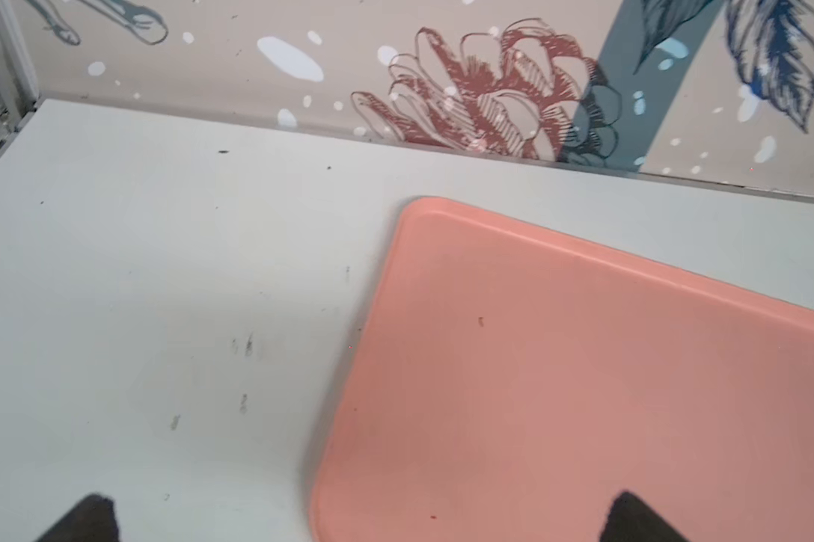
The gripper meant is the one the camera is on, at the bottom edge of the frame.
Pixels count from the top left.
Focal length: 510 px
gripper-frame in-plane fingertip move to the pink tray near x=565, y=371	5.7 in right, 5.8 in down
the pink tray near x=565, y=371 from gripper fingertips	11.4 in
